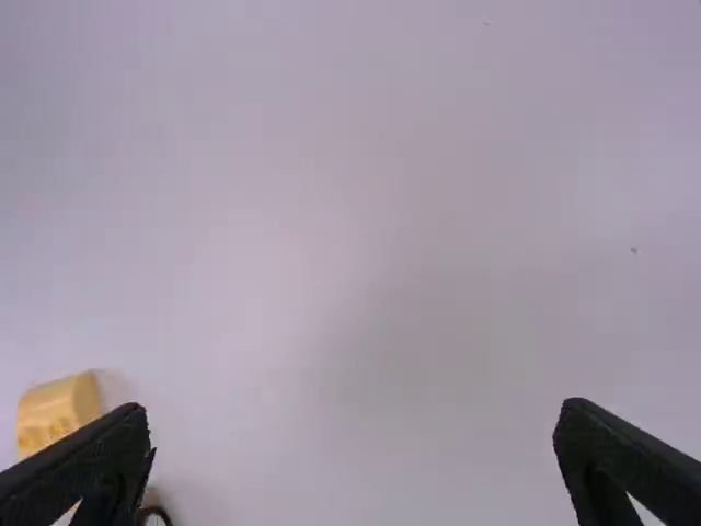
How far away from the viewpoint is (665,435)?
0.681 feet

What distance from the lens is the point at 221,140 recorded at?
0.746ft

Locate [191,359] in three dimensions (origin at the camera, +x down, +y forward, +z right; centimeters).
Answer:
(4.8, 22.2, -8.3)

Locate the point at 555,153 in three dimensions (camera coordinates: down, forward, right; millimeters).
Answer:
(-58, 218, 104)

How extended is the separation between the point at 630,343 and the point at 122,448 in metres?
0.22

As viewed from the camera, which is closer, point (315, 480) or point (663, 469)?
point (663, 469)

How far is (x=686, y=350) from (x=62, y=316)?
0.32 metres

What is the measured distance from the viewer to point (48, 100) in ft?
0.77

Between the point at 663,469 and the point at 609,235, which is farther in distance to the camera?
the point at 609,235

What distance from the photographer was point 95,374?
22.4 centimetres

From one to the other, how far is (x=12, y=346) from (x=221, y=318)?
11.6 cm

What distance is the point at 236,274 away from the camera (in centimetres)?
22.3

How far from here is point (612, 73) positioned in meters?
0.22

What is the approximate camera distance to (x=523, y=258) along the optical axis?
0.22 m

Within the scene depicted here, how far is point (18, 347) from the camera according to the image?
22.7cm

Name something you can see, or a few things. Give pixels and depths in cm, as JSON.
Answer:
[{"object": "yellow block", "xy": [57, 412], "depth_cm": 20.4}]

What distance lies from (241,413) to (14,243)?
155mm
